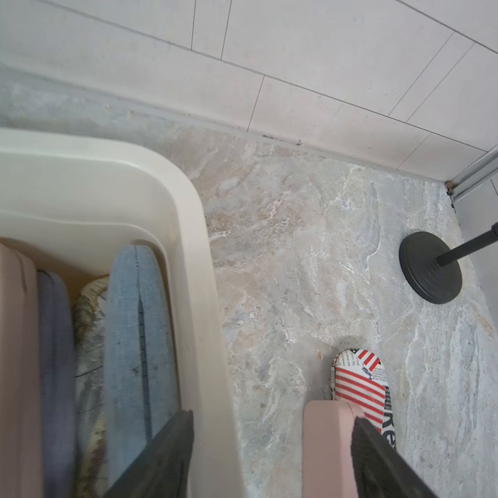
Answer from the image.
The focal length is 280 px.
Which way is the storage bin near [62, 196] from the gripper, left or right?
left
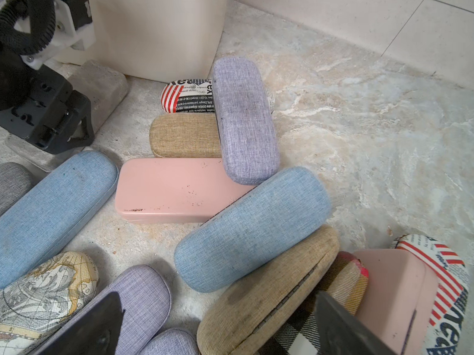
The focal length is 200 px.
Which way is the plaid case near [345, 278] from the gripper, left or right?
right
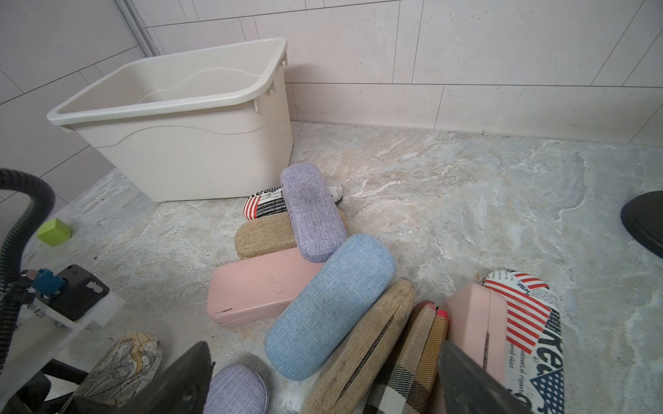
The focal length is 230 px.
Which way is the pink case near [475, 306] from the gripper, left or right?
right
